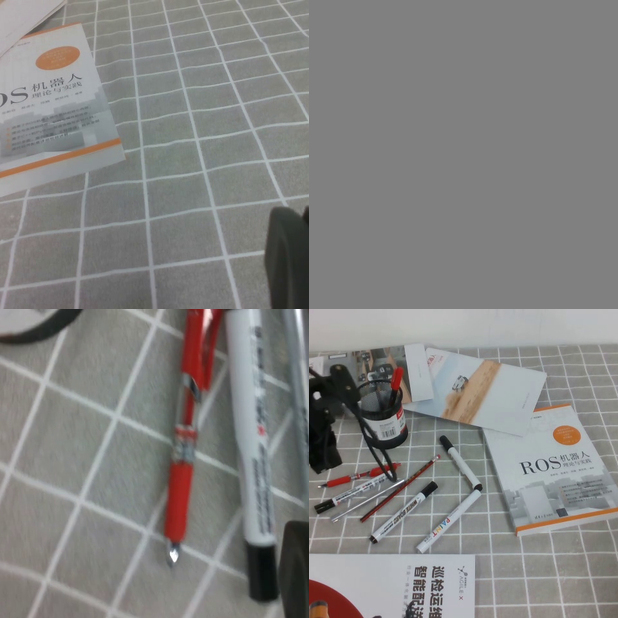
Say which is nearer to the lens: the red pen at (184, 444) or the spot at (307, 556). The spot at (307, 556) is the nearer one.
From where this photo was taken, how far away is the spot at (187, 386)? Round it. Somewhere near 20cm.
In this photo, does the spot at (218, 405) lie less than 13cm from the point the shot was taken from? No.
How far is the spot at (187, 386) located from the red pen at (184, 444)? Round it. It comes to 3cm.
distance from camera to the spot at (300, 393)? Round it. Estimated at 20cm.
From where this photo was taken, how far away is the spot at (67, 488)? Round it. It's about 21cm away.
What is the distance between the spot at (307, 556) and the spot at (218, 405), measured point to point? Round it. They're about 12cm apart.
